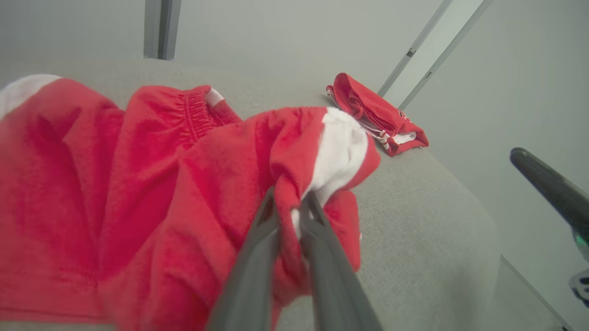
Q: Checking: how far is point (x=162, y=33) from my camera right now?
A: Around 50.5 cm
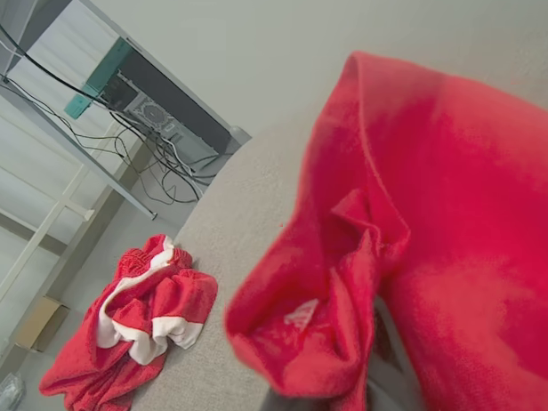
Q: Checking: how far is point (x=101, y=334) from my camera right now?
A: Around 31.8 cm
